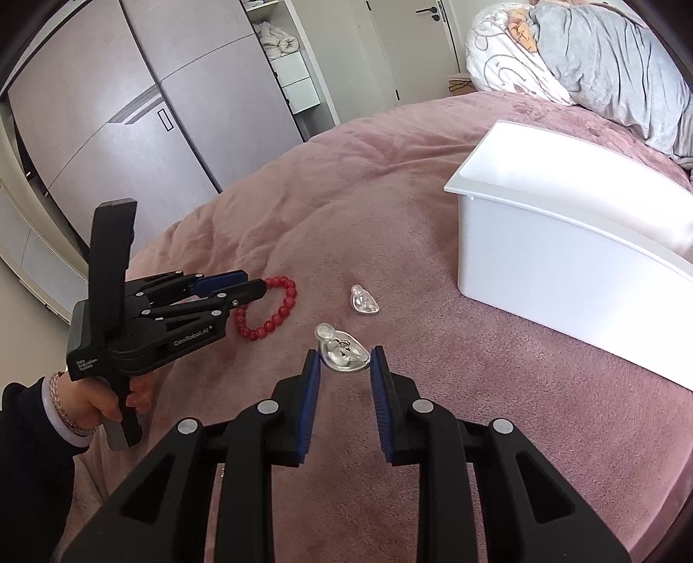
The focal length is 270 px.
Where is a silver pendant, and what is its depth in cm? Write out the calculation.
Position in the image: (340, 351)
Edge pixels: (331, 368), (348, 334)
Apparent size = √((348 − 331)² + (368 − 334)²) = 38 px
Physical size ≈ 2.1 cm
Distance = focal length × physical size ÷ apparent size = 270 × 2.1 ÷ 38 = 14.9 cm
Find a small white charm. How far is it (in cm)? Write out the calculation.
Position in the image: (364, 303)
Edge pixels: (351, 290), (374, 313)
Apparent size = √((374 − 351)² + (313 − 290)²) = 33 px
Physical size ≈ 2.7 cm
Distance = focal length × physical size ÷ apparent size = 270 × 2.7 ÷ 33 = 22.1 cm
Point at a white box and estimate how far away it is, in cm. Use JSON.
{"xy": [537, 257], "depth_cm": 12.1}
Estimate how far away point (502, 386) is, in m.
0.142
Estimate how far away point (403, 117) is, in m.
0.405
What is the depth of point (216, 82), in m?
0.985
